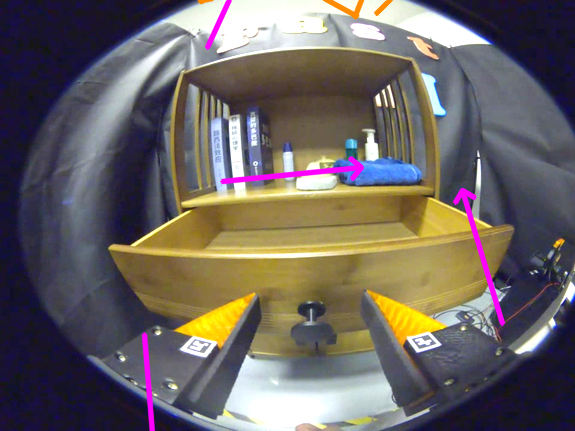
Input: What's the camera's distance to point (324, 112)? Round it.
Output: It's about 24 in away.
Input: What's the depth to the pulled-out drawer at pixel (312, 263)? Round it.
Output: Around 6 in.
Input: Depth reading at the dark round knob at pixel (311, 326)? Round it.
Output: It's about 5 in away.
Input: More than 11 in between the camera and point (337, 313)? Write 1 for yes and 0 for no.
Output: 0
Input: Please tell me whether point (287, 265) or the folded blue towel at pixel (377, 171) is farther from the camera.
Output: The folded blue towel at pixel (377, 171) lies farther out.
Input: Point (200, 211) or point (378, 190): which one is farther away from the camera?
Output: Point (200, 211) is further.
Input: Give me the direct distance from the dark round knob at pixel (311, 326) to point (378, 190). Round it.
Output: It's about 12 in.
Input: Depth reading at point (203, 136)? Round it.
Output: Maybe 18 in.
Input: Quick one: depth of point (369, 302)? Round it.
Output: About 5 in from the camera.
